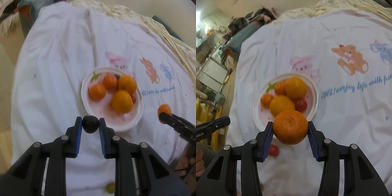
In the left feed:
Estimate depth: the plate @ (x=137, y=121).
24 cm.

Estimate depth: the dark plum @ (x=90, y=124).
11 cm.

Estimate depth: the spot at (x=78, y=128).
9 cm.

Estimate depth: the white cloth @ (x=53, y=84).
21 cm.

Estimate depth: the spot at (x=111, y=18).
51 cm.

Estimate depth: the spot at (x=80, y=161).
17 cm.

